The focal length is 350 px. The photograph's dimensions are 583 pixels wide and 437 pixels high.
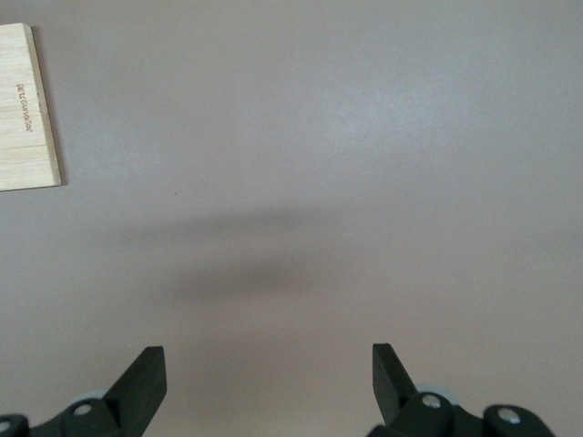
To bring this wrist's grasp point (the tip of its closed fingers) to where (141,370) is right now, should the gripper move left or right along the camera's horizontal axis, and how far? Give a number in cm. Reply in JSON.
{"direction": "left", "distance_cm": 4.7}

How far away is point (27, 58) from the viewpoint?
1.690 ft

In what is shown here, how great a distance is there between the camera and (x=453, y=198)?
0.516m

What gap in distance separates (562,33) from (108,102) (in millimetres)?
648

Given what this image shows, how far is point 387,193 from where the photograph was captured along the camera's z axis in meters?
0.523

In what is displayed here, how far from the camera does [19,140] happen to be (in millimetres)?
538

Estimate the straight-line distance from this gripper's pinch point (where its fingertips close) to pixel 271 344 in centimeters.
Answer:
44.3

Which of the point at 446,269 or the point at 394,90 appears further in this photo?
the point at 446,269

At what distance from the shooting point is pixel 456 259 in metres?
0.531

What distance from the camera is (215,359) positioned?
1.949 ft

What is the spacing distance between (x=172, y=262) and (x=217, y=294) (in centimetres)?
8.9

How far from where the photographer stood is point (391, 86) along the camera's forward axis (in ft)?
1.630

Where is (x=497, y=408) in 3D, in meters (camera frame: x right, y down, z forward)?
(0.057, 0.053, 0.098)

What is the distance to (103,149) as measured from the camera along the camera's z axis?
0.548m

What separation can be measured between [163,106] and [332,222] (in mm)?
309

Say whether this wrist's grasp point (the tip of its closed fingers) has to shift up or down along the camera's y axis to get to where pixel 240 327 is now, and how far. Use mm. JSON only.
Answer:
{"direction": "down", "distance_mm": 117}

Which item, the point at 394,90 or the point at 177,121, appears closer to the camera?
the point at 394,90

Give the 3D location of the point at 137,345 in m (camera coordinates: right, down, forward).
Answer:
(-0.269, 0.216, 0.602)

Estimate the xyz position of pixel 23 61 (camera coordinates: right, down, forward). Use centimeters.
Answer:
(-39.9, -23.4, 51.6)

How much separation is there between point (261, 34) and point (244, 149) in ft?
0.541

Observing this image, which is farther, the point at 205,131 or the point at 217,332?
the point at 217,332

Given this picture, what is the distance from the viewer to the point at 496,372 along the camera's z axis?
557mm

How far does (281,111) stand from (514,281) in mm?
433

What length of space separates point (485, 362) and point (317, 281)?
11.70 inches

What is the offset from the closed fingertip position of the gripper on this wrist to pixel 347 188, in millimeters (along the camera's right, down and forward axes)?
(91, -107, 363)
